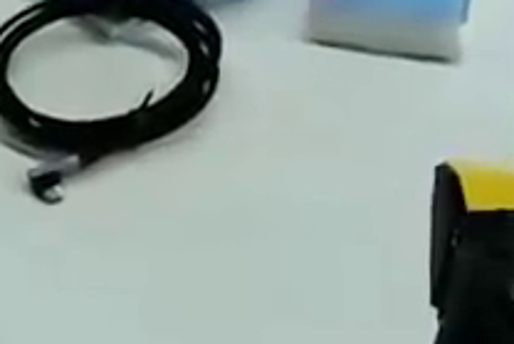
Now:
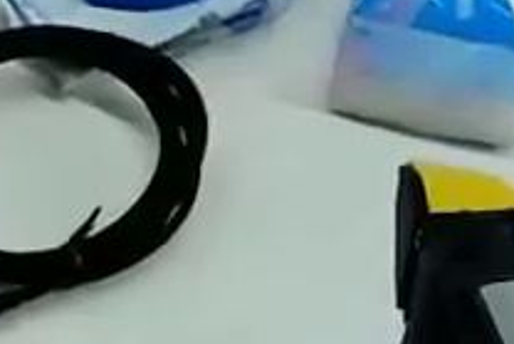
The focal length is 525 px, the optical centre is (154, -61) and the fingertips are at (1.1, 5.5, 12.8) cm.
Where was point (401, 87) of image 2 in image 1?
[361, 17]
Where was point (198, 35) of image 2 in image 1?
out of view
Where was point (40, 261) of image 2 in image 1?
[113, 124]
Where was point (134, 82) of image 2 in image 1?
[165, 22]
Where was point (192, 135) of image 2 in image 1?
[211, 47]
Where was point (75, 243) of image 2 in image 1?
[140, 110]
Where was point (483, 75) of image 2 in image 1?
[422, 2]
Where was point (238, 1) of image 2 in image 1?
out of view
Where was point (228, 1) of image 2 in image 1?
out of view
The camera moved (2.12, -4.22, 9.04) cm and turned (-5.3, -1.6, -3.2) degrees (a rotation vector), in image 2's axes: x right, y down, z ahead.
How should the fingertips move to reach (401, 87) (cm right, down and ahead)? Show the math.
Match in image 1: (361, 17)
Lens distortion: too large to triangulate
Depth ≈ 21.8 cm
Right of the camera ≈ 11.5 cm
Down from the camera ≈ 6.9 cm
Offset = (right, down, depth) - fingertips = (11.5, 6.9, 21.8) - (1.1, 5.5, 12.8) = (10.4, 1.4, 9.0) cm
If I closed now, would that point be between the fingertips? no
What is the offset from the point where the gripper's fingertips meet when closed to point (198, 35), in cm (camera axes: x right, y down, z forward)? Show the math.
Match in image 1: out of view, so can't triangulate
Depth ≈ 28.0 cm
Right of the camera = (x - centre x) · depth / focal length = (198 - 154) · 28.0 / 525 = 2.3 cm
Down from the camera = (y - centre y) · depth / focal length = (35 - (-61)) · 28.0 / 525 = 5.1 cm
Offset = (right, down, depth) - fingertips = (2.3, 5.1, 28.0) - (1.1, 5.5, 12.8) = (1.2, -0.4, 15.2) cm
If I closed now, would that point be between the fingertips? no
